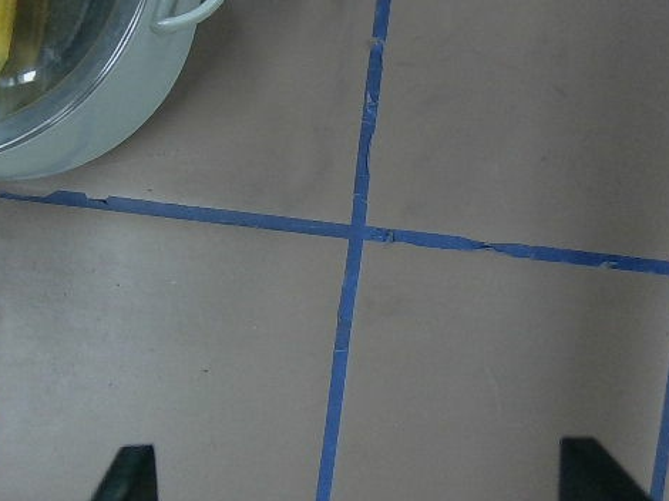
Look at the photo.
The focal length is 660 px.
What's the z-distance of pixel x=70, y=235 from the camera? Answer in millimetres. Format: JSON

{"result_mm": 444}

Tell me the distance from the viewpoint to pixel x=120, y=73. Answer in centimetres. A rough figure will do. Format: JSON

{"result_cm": 32}

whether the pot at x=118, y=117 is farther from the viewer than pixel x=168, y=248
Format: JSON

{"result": false}

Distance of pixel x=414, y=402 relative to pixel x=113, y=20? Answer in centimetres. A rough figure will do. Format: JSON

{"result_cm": 31}

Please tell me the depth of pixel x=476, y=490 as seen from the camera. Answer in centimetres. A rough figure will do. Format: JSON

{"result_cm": 48}

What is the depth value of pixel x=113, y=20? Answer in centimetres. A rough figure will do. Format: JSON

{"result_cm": 31}

